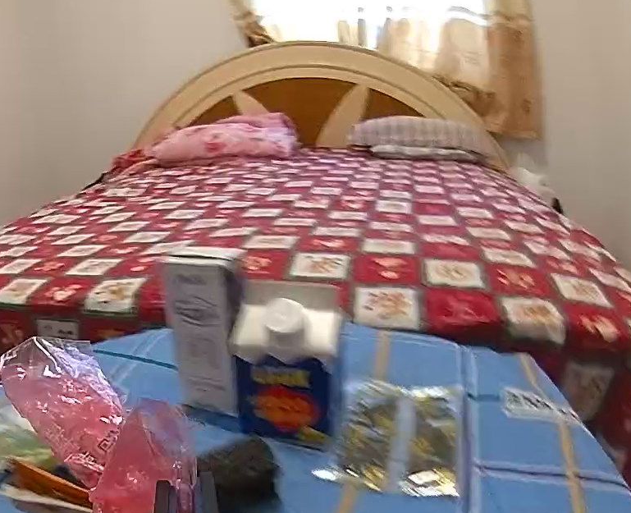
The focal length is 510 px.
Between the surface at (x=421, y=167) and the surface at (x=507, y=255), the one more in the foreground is the surface at (x=507, y=255).
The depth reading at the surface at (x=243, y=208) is 120 cm.
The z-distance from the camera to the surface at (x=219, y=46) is 251 cm.
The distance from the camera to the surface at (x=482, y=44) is 230 cm.
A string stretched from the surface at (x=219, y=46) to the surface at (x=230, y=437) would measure 253 cm.
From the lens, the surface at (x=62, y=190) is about 284 cm away.
